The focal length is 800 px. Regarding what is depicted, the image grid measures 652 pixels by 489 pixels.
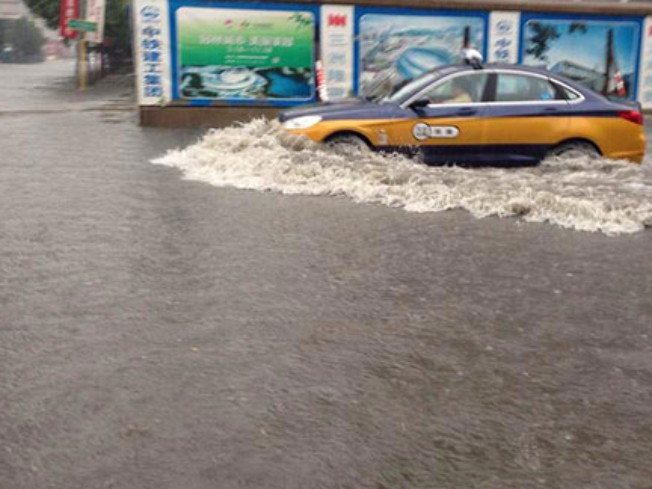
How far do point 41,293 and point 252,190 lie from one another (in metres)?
4.09

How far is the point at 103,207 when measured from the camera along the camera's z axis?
8364 millimetres

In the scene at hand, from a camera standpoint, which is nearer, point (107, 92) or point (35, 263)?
point (35, 263)

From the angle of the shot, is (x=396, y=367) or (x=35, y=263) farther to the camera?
(x=35, y=263)

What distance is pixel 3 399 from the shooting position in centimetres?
384

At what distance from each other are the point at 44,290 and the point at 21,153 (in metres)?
7.87

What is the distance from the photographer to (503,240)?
7065mm

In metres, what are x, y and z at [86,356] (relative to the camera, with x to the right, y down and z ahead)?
(-1.26, 0.59, 4.32)

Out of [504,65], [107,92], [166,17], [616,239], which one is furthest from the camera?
[107,92]

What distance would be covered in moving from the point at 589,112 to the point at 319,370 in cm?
754

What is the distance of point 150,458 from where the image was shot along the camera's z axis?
3320 mm

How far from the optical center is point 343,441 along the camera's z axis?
11.4 ft

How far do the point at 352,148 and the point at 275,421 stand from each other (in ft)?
22.3

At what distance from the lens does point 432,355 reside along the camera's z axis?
4370 mm

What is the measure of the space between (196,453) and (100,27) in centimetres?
2958

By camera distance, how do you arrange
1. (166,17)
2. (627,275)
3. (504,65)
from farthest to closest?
(166,17)
(504,65)
(627,275)

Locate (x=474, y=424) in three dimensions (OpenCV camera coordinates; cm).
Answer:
(67, 81, 360)

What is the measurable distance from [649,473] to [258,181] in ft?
22.6

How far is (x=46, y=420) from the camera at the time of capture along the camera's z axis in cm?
364

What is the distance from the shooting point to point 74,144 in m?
13.9

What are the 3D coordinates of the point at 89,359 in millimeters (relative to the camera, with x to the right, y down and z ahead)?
(-1233, 602, 4284)

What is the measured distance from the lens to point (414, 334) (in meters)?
4.69

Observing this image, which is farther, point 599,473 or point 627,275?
point 627,275
